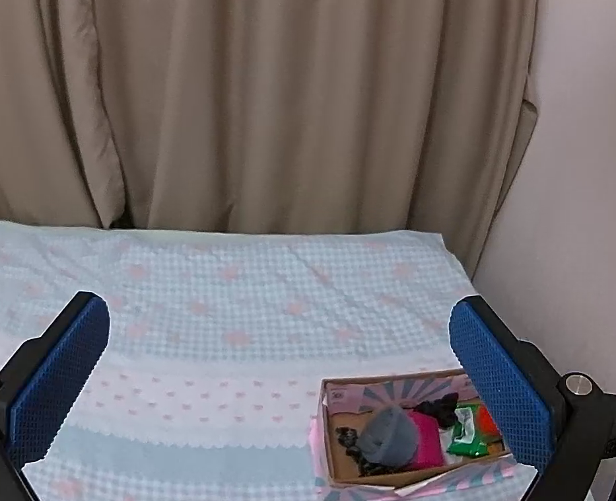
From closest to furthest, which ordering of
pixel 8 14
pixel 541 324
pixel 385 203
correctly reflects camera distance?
pixel 8 14 → pixel 541 324 → pixel 385 203

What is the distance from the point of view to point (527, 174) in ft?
3.01

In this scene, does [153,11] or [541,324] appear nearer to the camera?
[153,11]

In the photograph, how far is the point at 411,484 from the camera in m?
0.49

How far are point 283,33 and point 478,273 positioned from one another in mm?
896

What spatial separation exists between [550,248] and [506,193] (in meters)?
0.24

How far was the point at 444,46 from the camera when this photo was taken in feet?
2.77

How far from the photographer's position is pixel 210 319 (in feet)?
2.67

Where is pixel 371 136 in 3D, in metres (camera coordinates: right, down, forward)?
(0.153, -0.268, 0.935)

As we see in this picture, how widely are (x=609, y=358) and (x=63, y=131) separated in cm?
125.7

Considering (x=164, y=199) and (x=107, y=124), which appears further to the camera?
(x=164, y=199)

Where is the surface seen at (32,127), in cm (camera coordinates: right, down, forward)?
(-62.0, -25.6, 72.9)

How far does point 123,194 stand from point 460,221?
92.4 centimetres

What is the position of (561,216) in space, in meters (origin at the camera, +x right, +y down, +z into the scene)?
(0.581, -0.056, 0.799)

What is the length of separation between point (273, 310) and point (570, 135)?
0.75 metres

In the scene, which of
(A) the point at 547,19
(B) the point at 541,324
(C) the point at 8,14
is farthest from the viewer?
(B) the point at 541,324

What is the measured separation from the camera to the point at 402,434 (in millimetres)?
528

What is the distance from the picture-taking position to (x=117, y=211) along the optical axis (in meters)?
0.92

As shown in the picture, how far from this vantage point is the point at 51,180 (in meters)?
0.81

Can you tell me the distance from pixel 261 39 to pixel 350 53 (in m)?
0.20

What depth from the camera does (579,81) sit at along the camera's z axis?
0.67 metres

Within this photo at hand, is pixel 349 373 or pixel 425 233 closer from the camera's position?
pixel 349 373

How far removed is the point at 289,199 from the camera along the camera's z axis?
3.367ft
